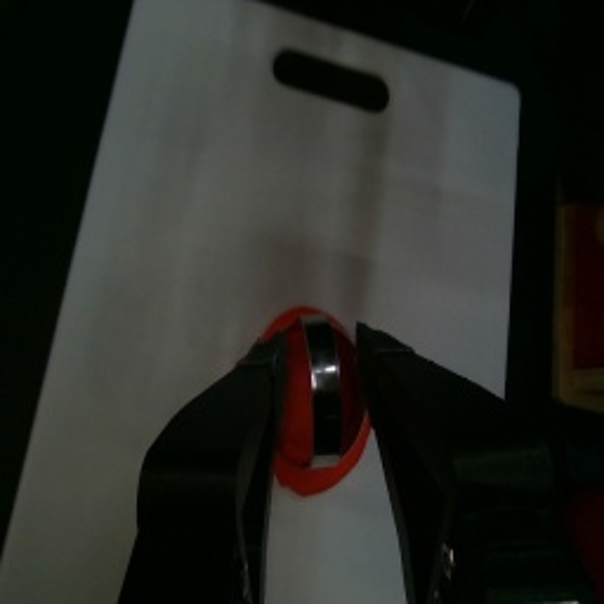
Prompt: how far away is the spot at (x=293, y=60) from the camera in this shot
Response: about 25.7 cm

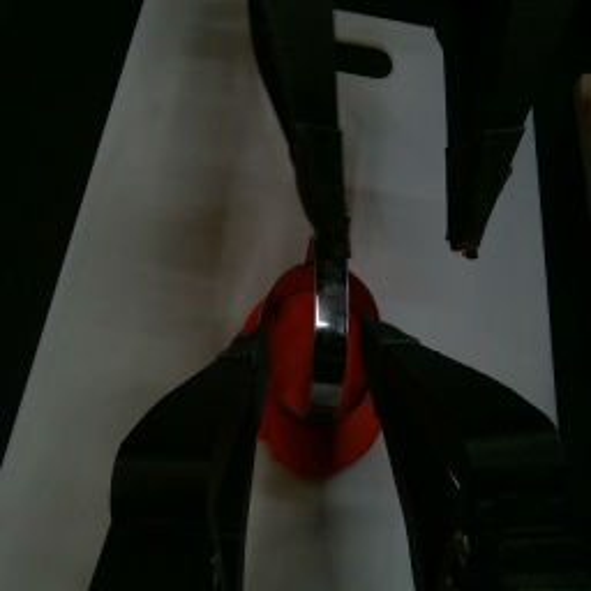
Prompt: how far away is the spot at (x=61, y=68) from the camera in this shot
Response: about 23.8 cm

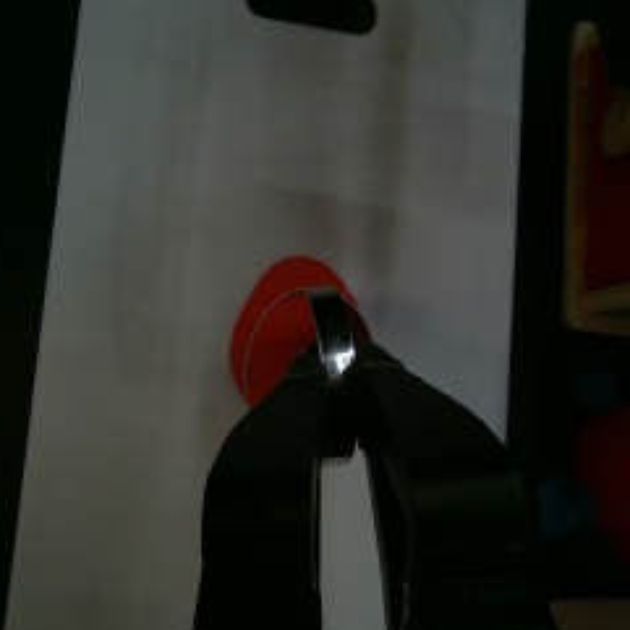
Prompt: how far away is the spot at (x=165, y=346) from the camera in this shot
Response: about 24.1 cm

